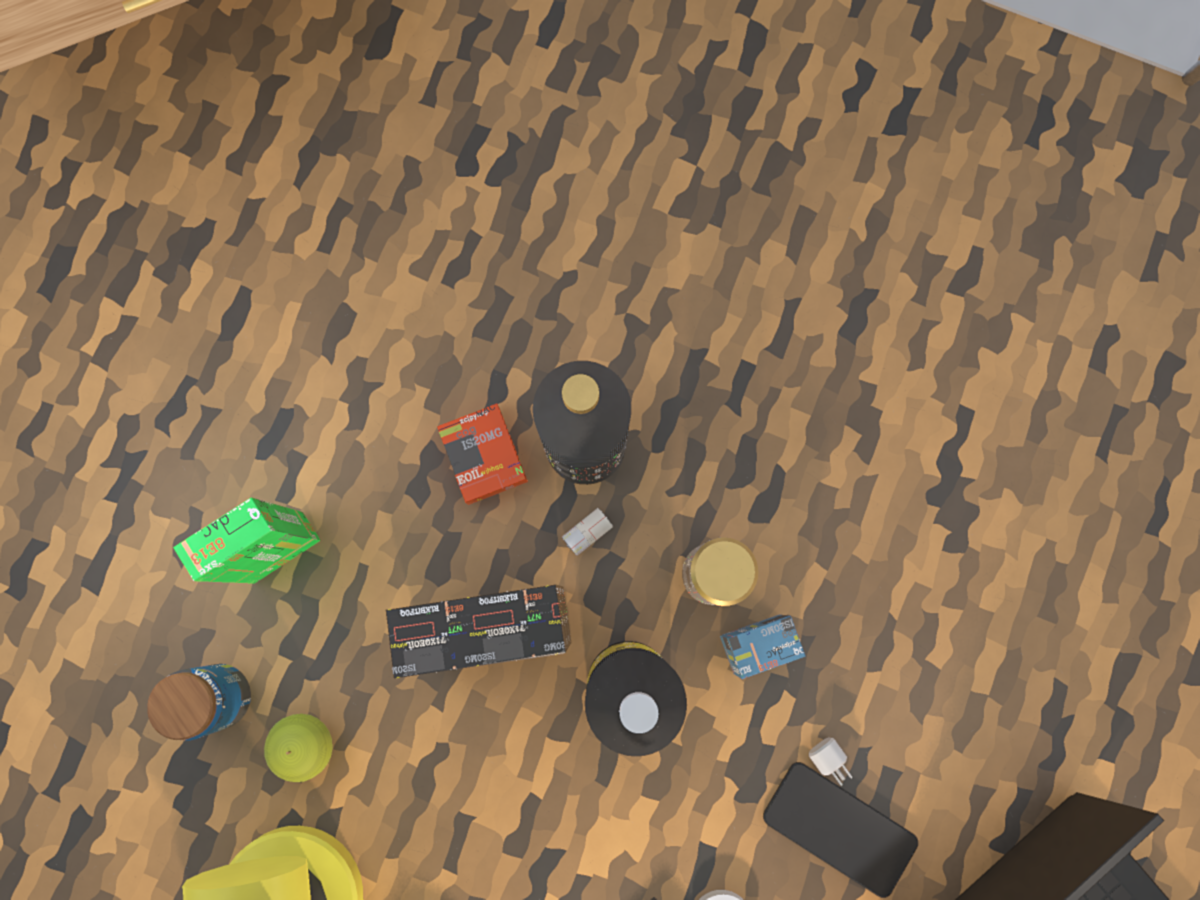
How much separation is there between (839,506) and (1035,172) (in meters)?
0.447

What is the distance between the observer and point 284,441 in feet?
3.933

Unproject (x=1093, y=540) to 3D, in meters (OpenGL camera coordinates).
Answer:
(0.536, -0.098, -1.185)

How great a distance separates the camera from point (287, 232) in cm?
123.1

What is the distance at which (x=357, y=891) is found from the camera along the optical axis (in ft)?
3.638

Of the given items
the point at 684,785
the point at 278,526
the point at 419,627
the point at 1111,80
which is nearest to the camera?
the point at 419,627

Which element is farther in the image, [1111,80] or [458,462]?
[1111,80]

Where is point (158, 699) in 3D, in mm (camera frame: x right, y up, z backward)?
(-425, -240, -1049)

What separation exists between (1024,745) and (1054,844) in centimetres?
11.8

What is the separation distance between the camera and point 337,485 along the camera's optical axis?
3.912 ft

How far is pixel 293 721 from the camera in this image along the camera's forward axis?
3.643ft

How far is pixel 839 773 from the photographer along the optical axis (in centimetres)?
114.2

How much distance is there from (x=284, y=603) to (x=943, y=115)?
36.18 inches

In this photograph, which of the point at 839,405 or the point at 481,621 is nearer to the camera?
the point at 481,621

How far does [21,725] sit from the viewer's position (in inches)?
45.60

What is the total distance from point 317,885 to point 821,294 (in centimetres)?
81.8

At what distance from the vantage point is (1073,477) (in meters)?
1.194
